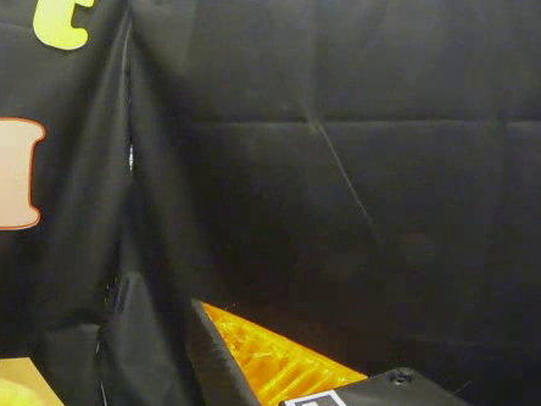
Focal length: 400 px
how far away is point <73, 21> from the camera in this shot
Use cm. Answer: Looks like 85.2 centimetres.
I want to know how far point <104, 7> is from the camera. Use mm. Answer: Estimated at 925 millimetres.
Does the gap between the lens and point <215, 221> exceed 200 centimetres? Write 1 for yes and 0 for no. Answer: 0
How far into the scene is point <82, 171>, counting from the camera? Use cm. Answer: It's about 93.4 centimetres away.
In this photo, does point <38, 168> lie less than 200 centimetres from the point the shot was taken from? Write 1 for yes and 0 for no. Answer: 1
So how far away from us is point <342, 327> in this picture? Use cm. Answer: 67.6 centimetres.
